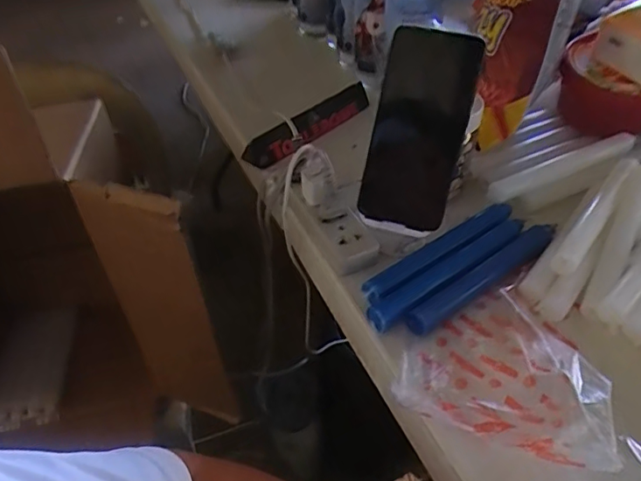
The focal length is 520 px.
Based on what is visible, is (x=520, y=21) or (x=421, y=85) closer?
(x=421, y=85)

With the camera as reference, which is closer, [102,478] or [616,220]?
[102,478]

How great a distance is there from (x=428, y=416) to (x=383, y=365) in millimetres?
79

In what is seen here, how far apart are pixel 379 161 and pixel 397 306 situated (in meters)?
0.131

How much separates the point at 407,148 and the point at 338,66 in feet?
1.654

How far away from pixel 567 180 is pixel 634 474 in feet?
1.041

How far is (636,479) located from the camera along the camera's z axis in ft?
1.177

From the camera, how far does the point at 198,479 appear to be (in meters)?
0.324

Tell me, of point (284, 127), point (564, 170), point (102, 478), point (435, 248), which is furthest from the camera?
point (284, 127)

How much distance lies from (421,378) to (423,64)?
0.882ft

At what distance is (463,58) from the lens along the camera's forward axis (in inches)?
17.70

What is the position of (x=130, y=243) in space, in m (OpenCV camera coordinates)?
(-0.216, 0.004, 0.594)

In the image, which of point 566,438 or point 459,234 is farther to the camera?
point 459,234

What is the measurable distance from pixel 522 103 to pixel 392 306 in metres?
0.309

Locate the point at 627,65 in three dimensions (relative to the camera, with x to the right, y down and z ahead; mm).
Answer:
(345, -197, 585)

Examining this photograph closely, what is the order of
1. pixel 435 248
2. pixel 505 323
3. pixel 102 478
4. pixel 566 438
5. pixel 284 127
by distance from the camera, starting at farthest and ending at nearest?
pixel 284 127 > pixel 435 248 > pixel 505 323 > pixel 566 438 > pixel 102 478

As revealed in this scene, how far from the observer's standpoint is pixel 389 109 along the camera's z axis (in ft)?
1.545

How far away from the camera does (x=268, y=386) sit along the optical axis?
880mm

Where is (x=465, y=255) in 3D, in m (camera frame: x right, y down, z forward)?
(0.137, 0.014, 0.491)

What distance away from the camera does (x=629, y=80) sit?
58.7 cm

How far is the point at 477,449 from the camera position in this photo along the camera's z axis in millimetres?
366

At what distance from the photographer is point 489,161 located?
2.023 ft

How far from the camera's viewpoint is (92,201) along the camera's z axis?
0.532 metres
